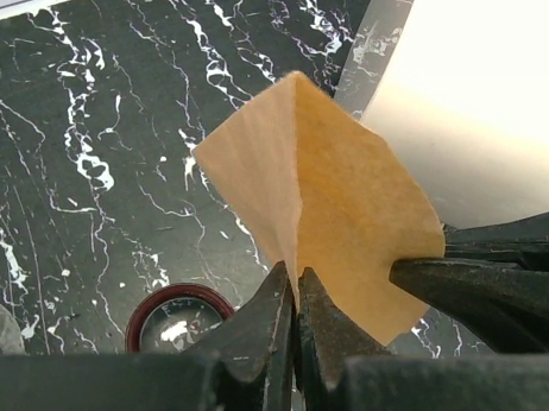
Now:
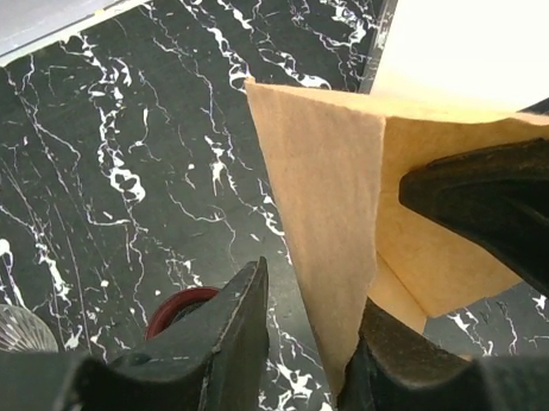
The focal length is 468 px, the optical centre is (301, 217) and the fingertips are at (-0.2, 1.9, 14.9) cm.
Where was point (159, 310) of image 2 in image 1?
[142, 305]
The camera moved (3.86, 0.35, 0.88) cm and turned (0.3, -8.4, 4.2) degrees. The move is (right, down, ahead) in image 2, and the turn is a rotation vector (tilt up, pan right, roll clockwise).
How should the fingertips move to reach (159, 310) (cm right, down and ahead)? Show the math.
Match in image 1: (142, 305)
Lens distortion: small
Corrected for the turn = (142, 305) rotated by (-0.3, 8.4, -4.2) degrees = (222, 313)
Shift in x = 222 - 159 = 63 px
Pixels from centre = 222 - 301 = -79 px
Depth = (focal length · move right - pixels from centre · move ahead) / shift = (468 · 3.86 - (-79) · 0.88) / 63 = (1806.48 - (-69.52)) / 63 = 1876 / 63 = 29.8 cm
Right of the camera = (x - centre x) · depth / focal length = (159 - 301) · 29.8 / 468 = -9.0 cm
Down from the camera = (y - centre y) · depth / focal length = (310 - 217) · 29.8 / 468 = 5.9 cm
From the fingertips = (right, down, depth) - fingertips = (-9.0, 5.9, 29.8) - (-0.2, 1.9, 14.9) = (-8.8, 4.0, 14.9) cm
Between the fingers? no
